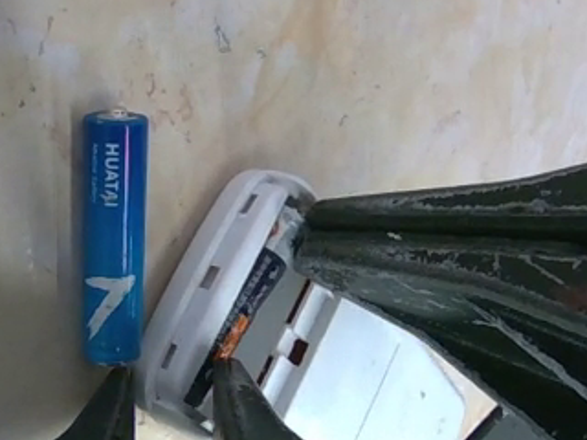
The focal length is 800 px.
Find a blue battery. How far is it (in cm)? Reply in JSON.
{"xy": [114, 129], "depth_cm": 12.4}
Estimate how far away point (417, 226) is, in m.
0.138
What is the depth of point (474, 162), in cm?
23.8
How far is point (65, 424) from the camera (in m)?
0.145
